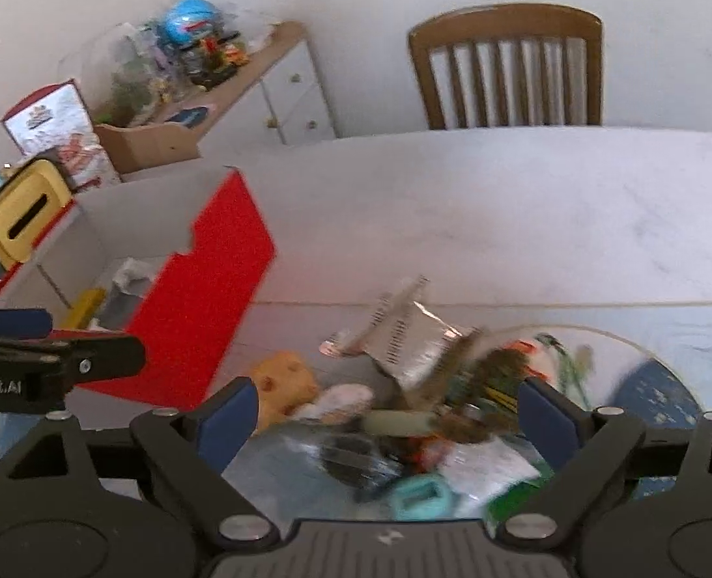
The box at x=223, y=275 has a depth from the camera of 43.2 cm.
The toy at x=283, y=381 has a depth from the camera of 33.4 cm.
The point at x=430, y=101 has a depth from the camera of 109.9 cm.
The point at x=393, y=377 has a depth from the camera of 32.8 cm.
